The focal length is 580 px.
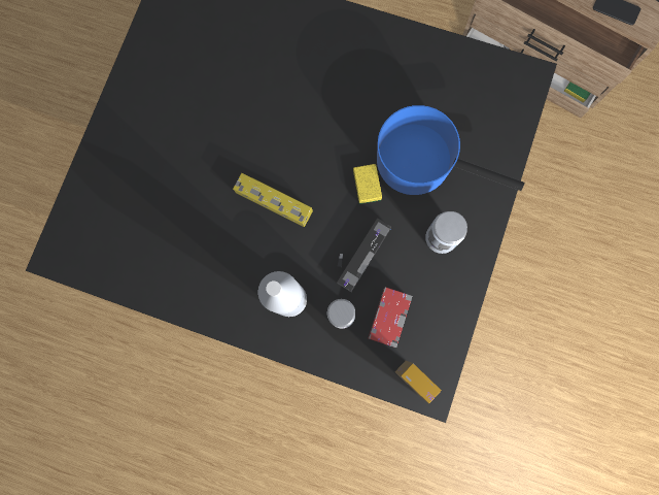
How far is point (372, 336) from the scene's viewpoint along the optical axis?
1.382m

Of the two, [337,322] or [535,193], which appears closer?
[337,322]

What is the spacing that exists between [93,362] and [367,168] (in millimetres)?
1563

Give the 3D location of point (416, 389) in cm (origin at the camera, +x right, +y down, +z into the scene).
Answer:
(18.9, 30.7, 126.1)

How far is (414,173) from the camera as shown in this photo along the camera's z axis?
4.968 feet

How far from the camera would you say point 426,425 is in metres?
2.315

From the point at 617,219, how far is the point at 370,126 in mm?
1412

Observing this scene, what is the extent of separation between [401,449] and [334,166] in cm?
130.2

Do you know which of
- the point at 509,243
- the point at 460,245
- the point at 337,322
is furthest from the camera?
the point at 509,243

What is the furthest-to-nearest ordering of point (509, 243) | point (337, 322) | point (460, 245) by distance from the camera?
point (509, 243), point (460, 245), point (337, 322)

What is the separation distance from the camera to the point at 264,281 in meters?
1.239

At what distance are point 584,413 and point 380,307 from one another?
1.368 meters

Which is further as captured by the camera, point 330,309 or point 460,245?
point 460,245

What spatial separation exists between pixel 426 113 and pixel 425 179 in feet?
0.550

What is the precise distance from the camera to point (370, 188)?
148.5cm

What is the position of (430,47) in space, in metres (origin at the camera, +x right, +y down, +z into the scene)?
(0.275, -0.540, 1.573)

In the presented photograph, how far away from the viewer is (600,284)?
7.801 feet

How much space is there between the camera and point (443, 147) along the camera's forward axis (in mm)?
1523

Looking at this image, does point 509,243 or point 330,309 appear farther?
point 509,243

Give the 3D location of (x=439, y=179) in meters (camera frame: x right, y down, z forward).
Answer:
(0.265, -0.163, 1.404)

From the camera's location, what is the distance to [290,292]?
122.1 cm

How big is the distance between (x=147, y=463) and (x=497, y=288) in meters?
1.586

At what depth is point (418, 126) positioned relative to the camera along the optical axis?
153.4 centimetres
